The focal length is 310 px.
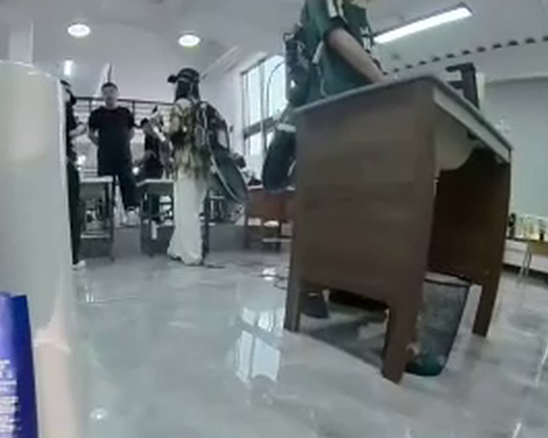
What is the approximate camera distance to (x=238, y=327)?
1.099m

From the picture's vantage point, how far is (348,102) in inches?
37.93

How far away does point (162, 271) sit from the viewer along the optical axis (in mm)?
2084

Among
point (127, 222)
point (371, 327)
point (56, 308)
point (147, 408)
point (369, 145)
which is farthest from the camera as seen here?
point (127, 222)

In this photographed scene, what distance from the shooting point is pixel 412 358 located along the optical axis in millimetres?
886

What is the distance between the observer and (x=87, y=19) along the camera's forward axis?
9.485ft

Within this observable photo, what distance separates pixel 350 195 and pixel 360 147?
13.3 centimetres

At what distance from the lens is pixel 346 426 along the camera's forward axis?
574 mm

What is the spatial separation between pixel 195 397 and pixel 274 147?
4.129 feet

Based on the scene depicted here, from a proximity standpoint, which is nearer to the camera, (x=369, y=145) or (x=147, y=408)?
(x=147, y=408)

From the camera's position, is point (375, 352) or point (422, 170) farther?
point (375, 352)

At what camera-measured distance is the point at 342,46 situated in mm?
1321

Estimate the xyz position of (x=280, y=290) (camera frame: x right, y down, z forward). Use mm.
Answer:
(45, 393, 1787)

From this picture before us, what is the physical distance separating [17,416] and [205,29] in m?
4.391

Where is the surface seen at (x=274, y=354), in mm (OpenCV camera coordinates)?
(17, 390, 890)

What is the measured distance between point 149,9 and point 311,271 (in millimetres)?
3592

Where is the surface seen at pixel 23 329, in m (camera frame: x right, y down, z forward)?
(-0.151, 0.064, 0.142)

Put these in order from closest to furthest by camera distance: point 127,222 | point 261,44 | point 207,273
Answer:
point 207,273 < point 127,222 < point 261,44

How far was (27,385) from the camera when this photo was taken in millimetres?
137

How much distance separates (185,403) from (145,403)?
0.086 metres

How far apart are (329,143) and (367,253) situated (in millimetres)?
344

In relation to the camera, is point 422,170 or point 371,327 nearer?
point 422,170

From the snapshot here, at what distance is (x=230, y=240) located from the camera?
3936 millimetres
